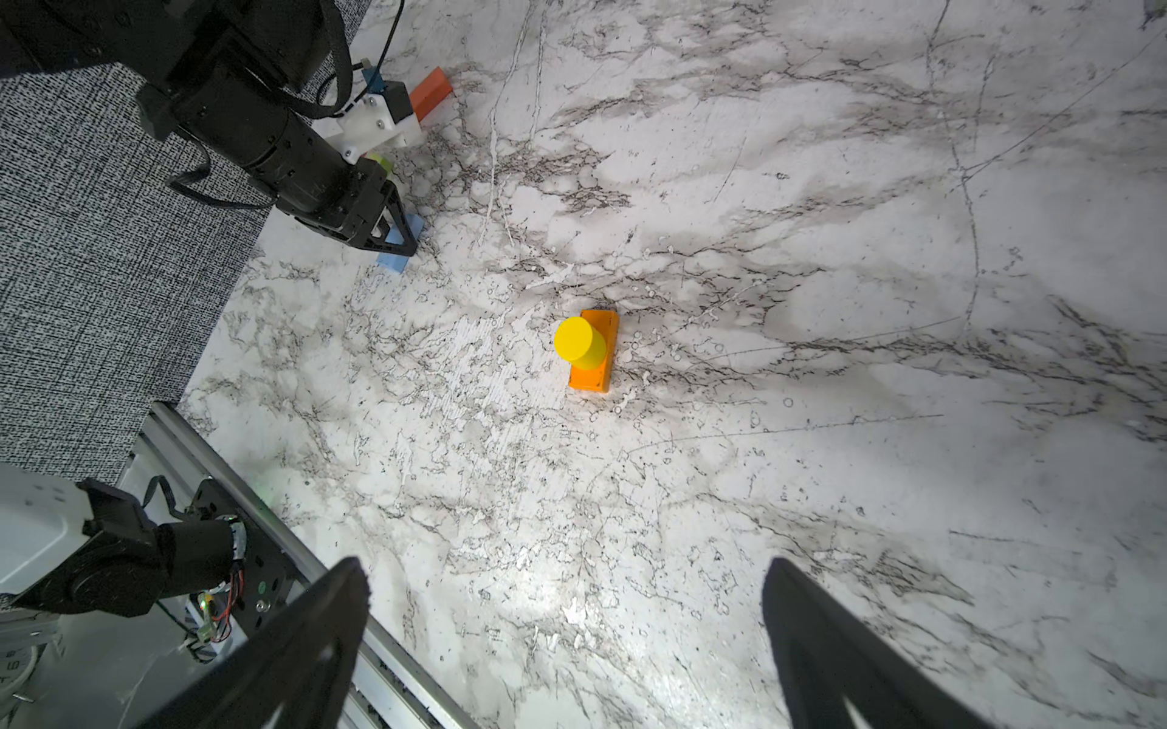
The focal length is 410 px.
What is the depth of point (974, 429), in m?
0.22
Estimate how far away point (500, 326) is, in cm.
36.6
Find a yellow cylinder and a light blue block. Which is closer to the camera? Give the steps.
Yellow cylinder: at (581, 345), depth ≈ 27.7 cm
Light blue block: at (391, 262), depth ≈ 43.5 cm
Compare the depths: 27.7 < 43.5
Answer: yellow cylinder
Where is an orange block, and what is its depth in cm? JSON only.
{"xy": [435, 87], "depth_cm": 47.8}
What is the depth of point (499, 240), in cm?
39.3
